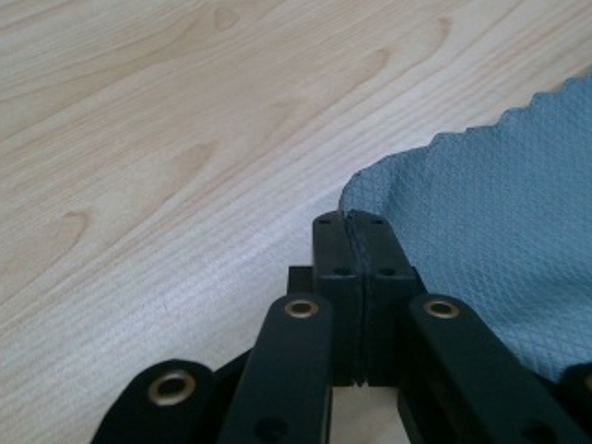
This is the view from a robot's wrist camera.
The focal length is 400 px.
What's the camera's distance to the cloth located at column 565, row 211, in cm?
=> About 11.4 centimeters from the camera.
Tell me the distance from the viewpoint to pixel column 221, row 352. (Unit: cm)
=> Looks like 12.0 centimeters.
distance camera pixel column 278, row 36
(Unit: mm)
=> 174 millimeters or so.
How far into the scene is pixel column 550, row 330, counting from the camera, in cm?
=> Somewhere near 9.5 centimeters.
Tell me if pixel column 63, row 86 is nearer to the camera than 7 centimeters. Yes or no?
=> no
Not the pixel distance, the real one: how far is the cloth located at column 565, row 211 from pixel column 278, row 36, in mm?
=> approx 131 millimeters
